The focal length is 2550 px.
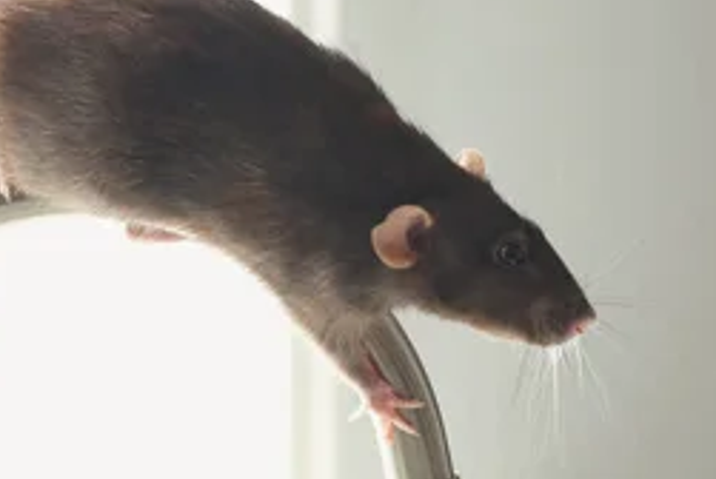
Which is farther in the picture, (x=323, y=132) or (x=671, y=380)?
(x=671, y=380)

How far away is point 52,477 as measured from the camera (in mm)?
1346

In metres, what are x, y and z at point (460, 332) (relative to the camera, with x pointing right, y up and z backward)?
(0.06, -0.05, -1.46)

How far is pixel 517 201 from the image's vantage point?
152 centimetres

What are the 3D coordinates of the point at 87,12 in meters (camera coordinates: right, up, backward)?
(-0.09, 0.07, -0.81)

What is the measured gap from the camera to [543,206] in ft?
5.11

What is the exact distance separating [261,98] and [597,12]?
0.83 m

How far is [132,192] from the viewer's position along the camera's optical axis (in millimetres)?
797

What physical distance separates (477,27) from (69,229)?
0.29m

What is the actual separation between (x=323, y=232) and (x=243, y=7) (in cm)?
8

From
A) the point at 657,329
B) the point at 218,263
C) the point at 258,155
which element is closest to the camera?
the point at 258,155

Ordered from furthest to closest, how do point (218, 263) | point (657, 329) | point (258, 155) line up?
1. point (657, 329)
2. point (218, 263)
3. point (258, 155)

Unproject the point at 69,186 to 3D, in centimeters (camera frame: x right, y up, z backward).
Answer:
(-9, 2, -80)

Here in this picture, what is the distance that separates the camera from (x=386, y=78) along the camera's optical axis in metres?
1.38

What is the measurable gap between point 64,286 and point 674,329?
0.54 metres

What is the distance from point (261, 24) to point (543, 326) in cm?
14

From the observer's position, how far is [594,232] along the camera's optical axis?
1613mm

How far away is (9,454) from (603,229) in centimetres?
46

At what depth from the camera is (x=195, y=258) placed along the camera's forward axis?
134 cm

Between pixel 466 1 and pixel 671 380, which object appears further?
pixel 671 380

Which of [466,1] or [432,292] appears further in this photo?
[466,1]

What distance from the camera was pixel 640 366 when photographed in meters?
1.69

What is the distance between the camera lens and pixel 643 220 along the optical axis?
1665 millimetres
